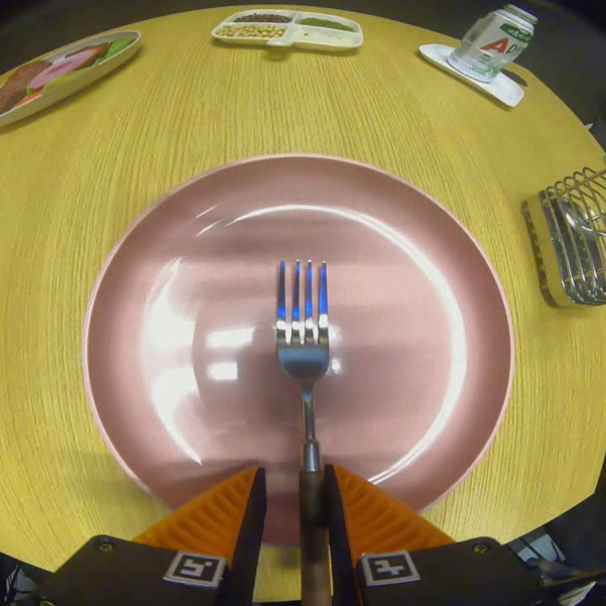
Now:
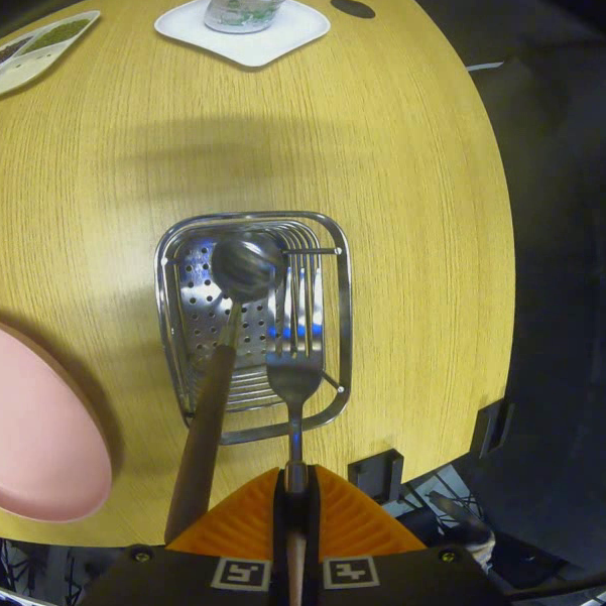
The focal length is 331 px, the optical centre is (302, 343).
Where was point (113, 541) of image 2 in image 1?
hidden
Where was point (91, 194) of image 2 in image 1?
[452, 147]
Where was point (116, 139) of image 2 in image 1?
[454, 121]
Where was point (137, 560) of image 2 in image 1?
on the gripper
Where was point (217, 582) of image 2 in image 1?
on the gripper
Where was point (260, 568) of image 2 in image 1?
on the gripper
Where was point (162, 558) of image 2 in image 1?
on the gripper
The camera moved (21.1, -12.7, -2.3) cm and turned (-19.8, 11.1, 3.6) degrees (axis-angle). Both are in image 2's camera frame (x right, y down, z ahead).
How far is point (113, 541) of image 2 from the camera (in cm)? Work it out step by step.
Match in image 1: hidden, so can't triangulate
Estimated depth ≈ 23.5 cm
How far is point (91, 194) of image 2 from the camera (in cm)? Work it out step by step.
Match in image 1: (452, 147)
Lens distortion: too large to triangulate
Estimated depth ≈ 16.5 cm
